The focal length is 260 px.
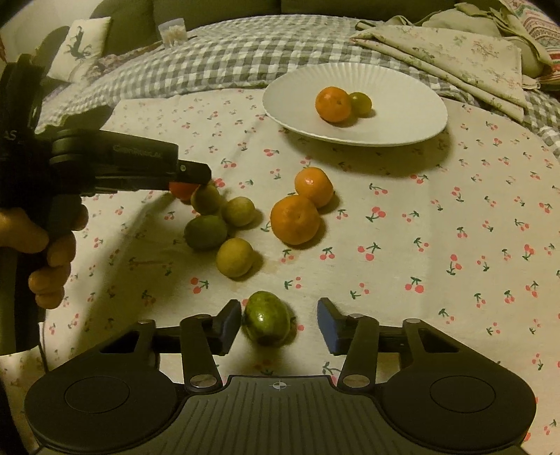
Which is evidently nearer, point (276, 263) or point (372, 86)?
point (276, 263)

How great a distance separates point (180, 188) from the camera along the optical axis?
225 millimetres

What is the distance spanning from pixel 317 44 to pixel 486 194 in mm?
340

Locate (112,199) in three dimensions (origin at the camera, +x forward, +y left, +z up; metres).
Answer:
(0.274, 0.210, 0.053)

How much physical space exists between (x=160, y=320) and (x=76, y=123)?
2.552ft

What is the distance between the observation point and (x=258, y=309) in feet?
0.501

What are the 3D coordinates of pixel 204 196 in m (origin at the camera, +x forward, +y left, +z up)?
(0.214, 0.065, 0.038)

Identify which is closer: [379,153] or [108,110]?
[379,153]

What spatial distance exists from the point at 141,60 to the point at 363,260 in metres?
0.662

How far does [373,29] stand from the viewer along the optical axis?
0.336 meters

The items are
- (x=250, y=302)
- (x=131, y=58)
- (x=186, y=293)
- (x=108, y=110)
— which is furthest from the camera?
(x=131, y=58)

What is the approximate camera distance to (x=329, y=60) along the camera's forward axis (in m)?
0.319

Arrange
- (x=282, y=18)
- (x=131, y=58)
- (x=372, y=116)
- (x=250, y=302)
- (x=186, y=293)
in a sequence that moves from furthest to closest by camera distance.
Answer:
(x=131, y=58) > (x=282, y=18) > (x=372, y=116) > (x=186, y=293) > (x=250, y=302)

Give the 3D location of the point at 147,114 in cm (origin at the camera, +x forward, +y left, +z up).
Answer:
(39.8, 25.0, 23.8)

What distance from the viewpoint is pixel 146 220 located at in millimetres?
240

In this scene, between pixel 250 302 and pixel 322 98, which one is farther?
pixel 322 98

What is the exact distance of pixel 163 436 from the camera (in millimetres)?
37

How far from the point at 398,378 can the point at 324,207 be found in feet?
0.567

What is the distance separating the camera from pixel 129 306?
187mm

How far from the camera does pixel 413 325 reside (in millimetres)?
82

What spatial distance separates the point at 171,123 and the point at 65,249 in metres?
0.301

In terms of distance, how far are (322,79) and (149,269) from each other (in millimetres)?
315

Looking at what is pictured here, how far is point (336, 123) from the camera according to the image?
276mm
